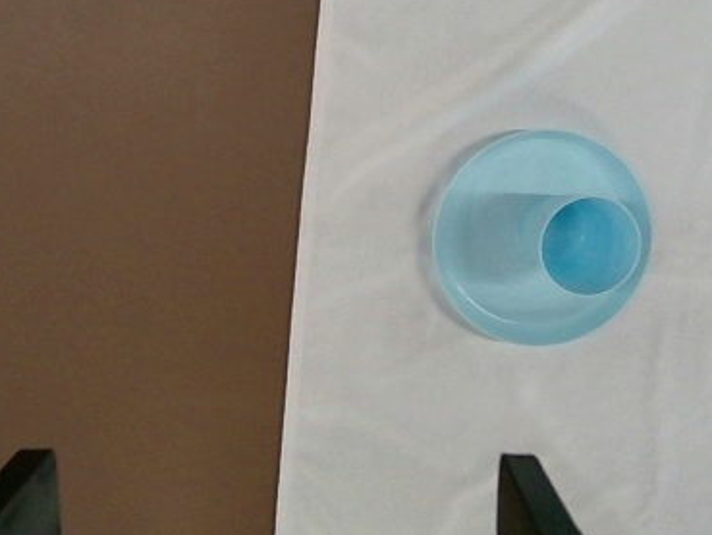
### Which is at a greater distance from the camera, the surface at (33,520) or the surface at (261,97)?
the surface at (261,97)

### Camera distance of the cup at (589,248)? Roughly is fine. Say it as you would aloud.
six hundred eight millimetres

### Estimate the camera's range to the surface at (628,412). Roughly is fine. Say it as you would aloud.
six hundred ninety-one millimetres

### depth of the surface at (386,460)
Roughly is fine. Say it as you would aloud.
six hundred ninety millimetres

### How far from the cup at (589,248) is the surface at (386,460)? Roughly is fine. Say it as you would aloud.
two hundred sixty-one millimetres

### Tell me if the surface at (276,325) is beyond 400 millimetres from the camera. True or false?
true

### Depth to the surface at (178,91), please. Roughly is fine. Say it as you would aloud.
six hundred eight millimetres

